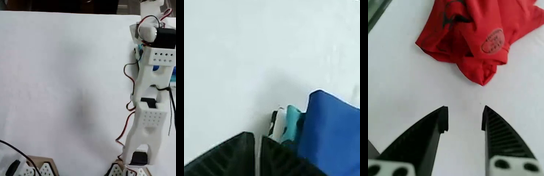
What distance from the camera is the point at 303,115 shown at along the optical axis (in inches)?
11.62

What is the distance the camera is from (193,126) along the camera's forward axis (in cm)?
31.0

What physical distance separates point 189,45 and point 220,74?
0.038 m

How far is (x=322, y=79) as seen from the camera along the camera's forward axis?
355mm

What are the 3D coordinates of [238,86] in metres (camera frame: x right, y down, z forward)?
(-0.030, -0.001, 0.331)

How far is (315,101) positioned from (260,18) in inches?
4.50

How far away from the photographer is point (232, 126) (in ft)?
1.044

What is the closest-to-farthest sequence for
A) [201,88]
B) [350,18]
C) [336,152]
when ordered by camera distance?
[336,152], [201,88], [350,18]

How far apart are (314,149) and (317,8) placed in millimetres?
173

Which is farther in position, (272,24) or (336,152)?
(272,24)

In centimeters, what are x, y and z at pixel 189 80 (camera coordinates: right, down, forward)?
(-7.2, -0.6, 32.1)

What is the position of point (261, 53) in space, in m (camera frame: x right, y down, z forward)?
(-0.010, -0.032, 0.346)

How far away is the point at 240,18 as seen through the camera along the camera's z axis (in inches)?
13.87

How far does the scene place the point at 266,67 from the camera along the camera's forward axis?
343 mm

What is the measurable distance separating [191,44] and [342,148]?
16.3cm

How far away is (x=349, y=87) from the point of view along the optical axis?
35.9 cm

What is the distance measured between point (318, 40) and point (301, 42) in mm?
18

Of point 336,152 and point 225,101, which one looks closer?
point 336,152

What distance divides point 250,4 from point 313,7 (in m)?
0.066

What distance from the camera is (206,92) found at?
321 mm

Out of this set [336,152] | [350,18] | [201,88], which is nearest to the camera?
[336,152]

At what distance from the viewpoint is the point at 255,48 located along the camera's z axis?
1.137ft

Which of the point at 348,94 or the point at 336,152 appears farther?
the point at 348,94
